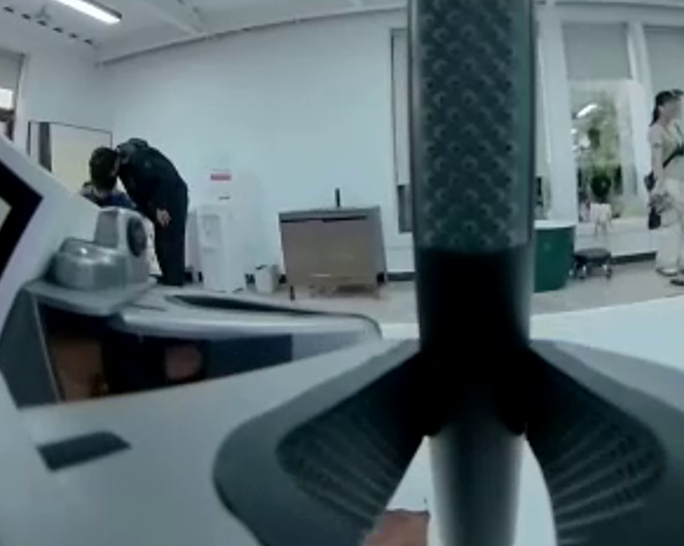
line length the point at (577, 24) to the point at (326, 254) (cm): 330
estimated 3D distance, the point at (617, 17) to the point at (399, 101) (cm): 247
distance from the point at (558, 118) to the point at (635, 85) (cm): 95
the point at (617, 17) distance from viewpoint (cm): 209
